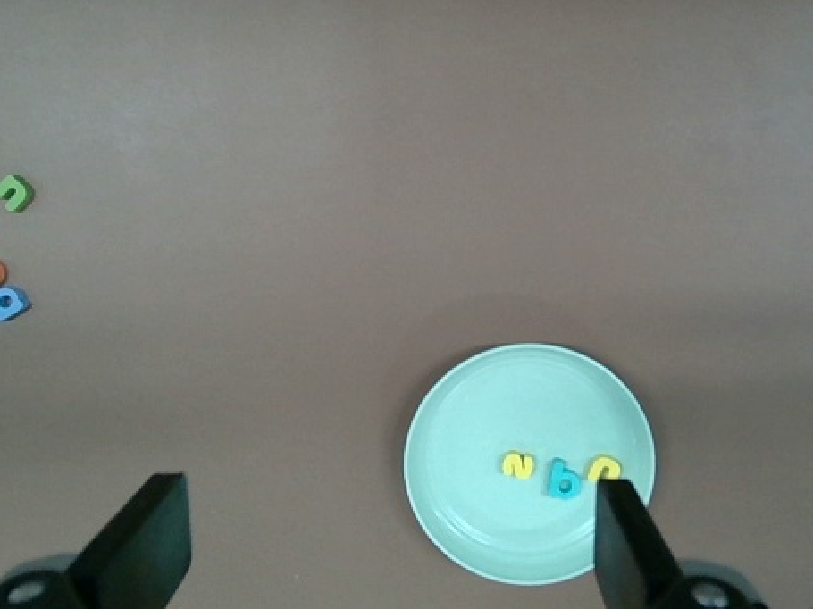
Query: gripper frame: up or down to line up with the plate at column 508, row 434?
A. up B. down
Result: B.
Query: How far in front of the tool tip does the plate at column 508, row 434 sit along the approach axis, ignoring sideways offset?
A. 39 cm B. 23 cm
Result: A.
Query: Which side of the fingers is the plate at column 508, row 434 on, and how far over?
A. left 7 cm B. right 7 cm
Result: B.
